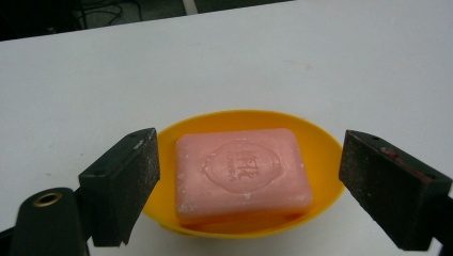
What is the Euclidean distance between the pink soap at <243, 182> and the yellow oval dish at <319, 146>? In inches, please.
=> Somewhere around 2.4 in.
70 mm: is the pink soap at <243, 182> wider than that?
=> No
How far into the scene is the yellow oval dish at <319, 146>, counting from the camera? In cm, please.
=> It's about 15.2 cm away.
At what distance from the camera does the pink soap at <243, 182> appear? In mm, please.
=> Roughly 128 mm.
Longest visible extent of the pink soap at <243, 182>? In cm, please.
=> My estimate is 7.3 cm.
